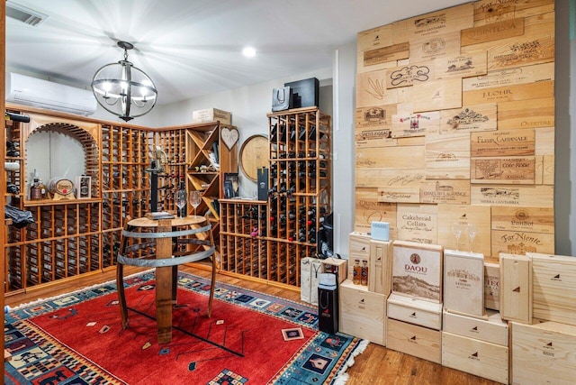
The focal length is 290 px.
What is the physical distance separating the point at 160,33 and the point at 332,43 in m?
1.66

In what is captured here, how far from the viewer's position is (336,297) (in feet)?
8.00

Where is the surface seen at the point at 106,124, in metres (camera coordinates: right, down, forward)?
(-2.52, -0.94, 4.05)

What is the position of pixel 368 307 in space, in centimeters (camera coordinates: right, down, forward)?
(64, 91, 231)

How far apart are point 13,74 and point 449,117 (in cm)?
452

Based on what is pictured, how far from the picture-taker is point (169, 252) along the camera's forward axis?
2176 millimetres

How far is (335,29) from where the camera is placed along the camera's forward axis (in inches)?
105

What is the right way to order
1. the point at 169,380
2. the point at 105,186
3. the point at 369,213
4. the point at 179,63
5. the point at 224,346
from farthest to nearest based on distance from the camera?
1. the point at 105,186
2. the point at 179,63
3. the point at 369,213
4. the point at 224,346
5. the point at 169,380

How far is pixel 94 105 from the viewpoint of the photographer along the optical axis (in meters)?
4.01

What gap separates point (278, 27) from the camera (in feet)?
8.68

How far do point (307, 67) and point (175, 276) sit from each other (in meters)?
2.84

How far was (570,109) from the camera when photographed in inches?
80.8

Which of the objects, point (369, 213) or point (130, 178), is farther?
point (130, 178)

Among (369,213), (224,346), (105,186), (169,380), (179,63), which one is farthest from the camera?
(105,186)

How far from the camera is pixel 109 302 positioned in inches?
118

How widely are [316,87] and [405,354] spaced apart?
2745 millimetres

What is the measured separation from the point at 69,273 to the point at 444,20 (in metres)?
4.98

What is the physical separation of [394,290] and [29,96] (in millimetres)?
4418

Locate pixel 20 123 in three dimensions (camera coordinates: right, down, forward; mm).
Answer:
(-2996, -765, 3262)

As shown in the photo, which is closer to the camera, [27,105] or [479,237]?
[479,237]

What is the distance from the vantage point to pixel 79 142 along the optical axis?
4.14 meters

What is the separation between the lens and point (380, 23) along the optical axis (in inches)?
102
